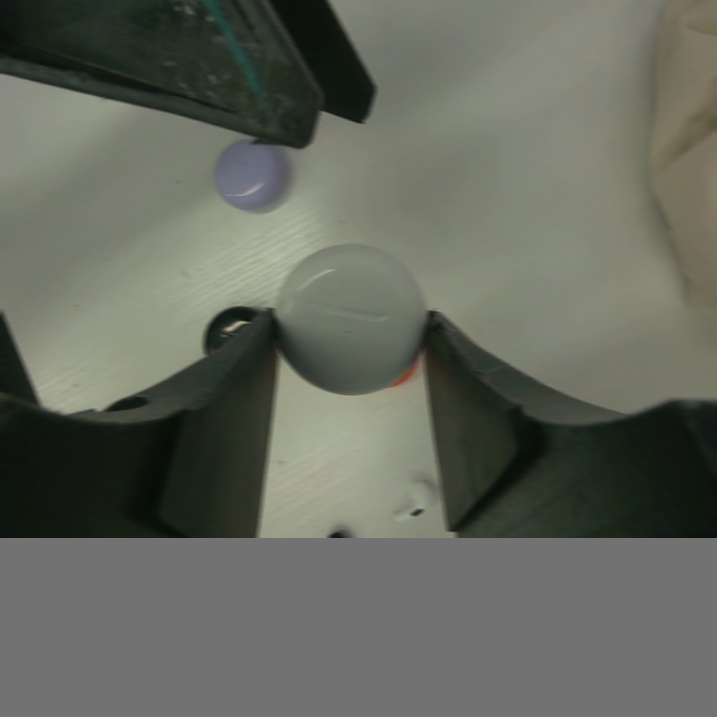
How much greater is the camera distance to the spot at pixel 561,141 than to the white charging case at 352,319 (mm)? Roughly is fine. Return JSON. {"estimate_mm": 155}
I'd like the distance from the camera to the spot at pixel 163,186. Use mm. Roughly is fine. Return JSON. {"estimate_mm": 323}
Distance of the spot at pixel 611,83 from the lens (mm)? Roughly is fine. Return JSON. {"estimate_mm": 283}
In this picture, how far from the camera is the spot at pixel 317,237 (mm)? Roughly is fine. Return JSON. {"estimate_mm": 304}
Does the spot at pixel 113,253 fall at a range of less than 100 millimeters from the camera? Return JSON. {"estimate": false}
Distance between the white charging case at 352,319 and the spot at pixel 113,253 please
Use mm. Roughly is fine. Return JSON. {"estimate_mm": 268}
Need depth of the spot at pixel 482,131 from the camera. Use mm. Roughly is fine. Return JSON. {"estimate_mm": 293}
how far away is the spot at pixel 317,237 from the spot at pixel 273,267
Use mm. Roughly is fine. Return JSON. {"estimate_mm": 37}
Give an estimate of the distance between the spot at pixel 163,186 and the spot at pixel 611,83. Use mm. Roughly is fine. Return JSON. {"estimate_mm": 319}
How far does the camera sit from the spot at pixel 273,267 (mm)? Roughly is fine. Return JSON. {"estimate_mm": 307}
